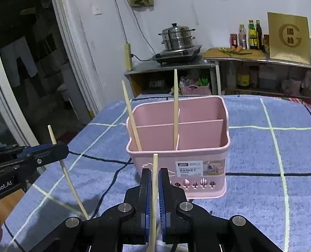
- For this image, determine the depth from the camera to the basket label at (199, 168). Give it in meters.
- Roughly 0.228 m
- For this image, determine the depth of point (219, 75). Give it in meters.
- Roughly 1.076 m
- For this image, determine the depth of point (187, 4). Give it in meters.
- Roughly 1.233 m
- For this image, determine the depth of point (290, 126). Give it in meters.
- Roughly 0.338 m
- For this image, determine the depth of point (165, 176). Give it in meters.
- Roughly 0.107 m
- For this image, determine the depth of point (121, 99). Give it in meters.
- Roughly 1.388 m
